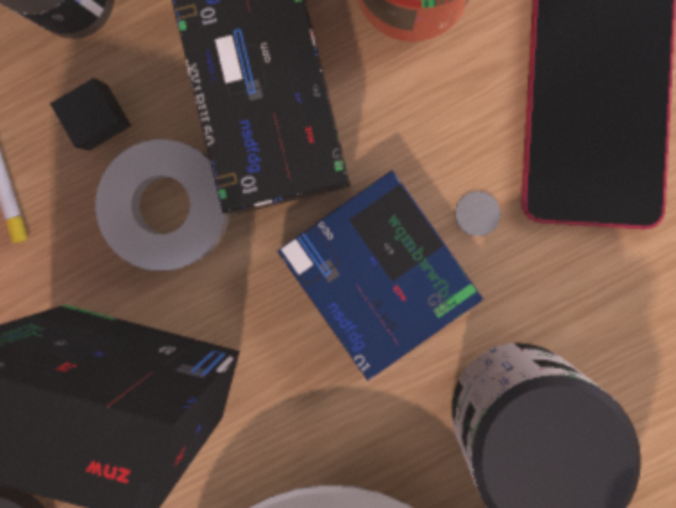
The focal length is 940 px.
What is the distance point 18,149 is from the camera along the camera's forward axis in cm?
52.9

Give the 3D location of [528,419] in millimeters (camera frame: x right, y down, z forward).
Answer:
(83, 72, 417)

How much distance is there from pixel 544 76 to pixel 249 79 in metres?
0.167

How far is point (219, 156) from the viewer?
453 mm

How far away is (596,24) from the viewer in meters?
0.508

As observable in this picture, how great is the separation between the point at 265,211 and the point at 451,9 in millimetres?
155

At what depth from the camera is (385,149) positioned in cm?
52.3

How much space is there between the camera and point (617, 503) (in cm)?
41.7

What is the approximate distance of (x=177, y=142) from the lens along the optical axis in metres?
0.507

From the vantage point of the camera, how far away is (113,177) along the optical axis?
0.509 metres

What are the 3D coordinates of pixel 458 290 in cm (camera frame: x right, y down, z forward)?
(6.3, 1.9, 49.7)

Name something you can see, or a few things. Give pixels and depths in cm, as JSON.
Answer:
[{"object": "box", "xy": [256, 77], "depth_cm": 45.1}]

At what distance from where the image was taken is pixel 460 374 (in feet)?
1.729
